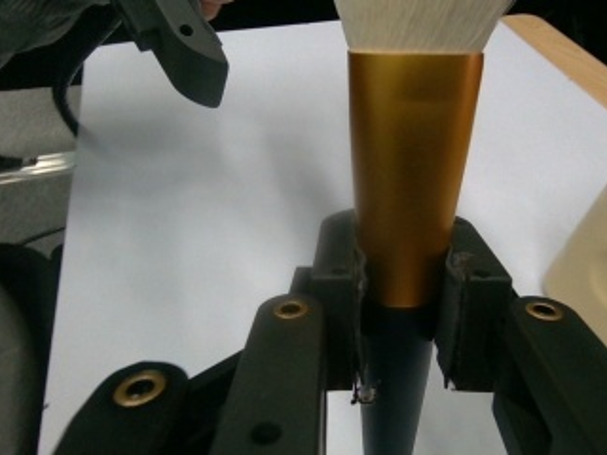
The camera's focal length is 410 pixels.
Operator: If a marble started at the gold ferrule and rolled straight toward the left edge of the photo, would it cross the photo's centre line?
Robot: yes
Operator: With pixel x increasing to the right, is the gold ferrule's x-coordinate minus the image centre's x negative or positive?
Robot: positive
